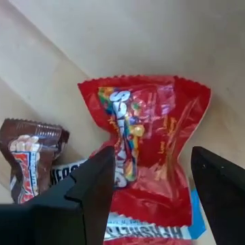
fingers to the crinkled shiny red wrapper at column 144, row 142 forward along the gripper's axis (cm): 0.6
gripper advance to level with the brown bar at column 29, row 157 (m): 0.023
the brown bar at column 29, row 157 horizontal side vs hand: left
